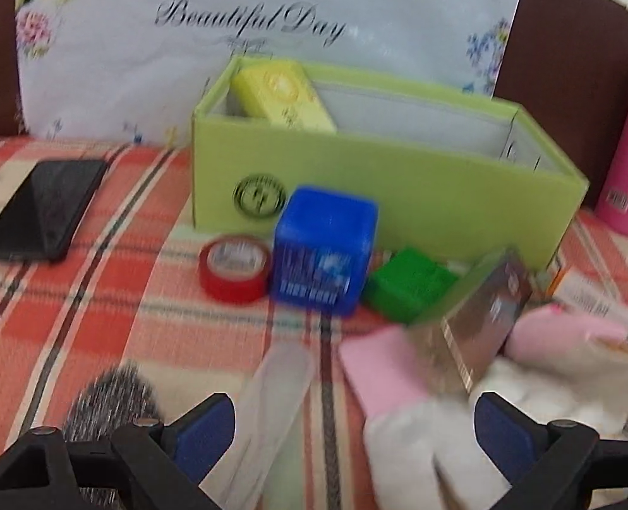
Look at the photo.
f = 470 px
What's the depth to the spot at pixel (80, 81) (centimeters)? Roughly 41 centimeters from the viewpoint.
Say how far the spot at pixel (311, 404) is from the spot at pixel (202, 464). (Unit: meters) Roughly 0.13 meters.
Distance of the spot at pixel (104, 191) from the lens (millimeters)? I'd estimate 360 millimeters.
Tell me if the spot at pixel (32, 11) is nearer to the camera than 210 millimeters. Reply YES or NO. NO
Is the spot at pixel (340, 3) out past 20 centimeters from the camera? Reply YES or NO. YES
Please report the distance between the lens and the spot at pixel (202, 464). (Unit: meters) It's 0.11 meters away.
